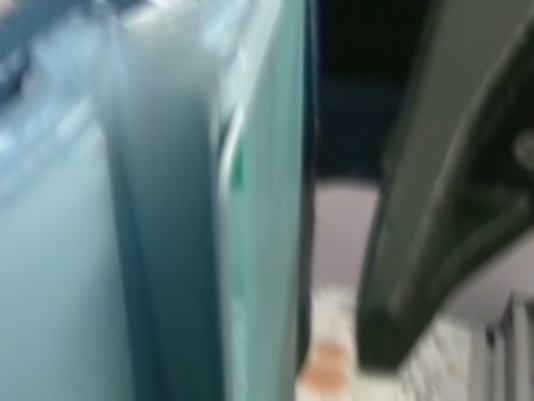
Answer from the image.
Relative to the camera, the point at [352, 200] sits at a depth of 811 mm.
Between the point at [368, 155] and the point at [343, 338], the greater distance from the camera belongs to the point at [343, 338].
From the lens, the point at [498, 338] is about 764 mm away.
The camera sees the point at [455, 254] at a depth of 144 mm.
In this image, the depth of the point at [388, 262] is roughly 113 mm.
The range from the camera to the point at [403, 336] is 115 mm.
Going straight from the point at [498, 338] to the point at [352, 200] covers 184 mm.
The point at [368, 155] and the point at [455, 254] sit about 46 mm from each other.
